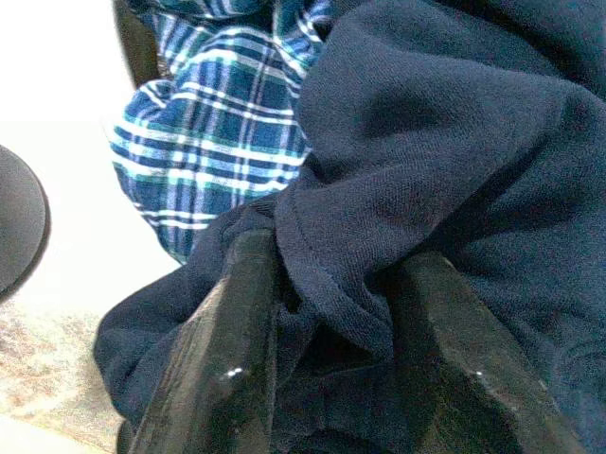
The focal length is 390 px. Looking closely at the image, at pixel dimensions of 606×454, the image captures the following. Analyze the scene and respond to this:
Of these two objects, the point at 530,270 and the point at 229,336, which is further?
the point at 530,270

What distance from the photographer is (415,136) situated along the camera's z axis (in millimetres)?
82

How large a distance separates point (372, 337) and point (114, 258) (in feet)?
2.165

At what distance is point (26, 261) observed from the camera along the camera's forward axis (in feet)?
1.924

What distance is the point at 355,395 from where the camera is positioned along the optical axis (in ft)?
0.344

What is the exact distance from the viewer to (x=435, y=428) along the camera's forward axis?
6.2 centimetres

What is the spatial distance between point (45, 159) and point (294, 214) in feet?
2.340

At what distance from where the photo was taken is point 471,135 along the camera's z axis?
3.03 inches

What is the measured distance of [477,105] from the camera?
0.077 meters

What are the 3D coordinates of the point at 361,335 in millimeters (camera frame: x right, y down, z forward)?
(11, 22, 75)

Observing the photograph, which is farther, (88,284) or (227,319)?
(88,284)

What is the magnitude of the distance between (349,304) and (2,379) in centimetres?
71.0

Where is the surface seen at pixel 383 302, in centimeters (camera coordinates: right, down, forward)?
(1.6, 1.5, 7.7)

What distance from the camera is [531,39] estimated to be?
0.336 feet

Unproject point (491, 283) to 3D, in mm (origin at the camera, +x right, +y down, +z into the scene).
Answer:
(48, 15, 97)

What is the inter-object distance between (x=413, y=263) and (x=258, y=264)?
31 mm

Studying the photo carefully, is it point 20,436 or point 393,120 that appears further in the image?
point 20,436

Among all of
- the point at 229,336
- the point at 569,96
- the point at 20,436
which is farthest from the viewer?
the point at 20,436

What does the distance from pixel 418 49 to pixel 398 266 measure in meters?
0.058

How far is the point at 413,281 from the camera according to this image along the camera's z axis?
0.237 ft

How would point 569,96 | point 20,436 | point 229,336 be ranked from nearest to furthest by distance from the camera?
point 229,336 < point 569,96 < point 20,436

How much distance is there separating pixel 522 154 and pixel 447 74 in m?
0.024

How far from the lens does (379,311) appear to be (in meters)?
0.075
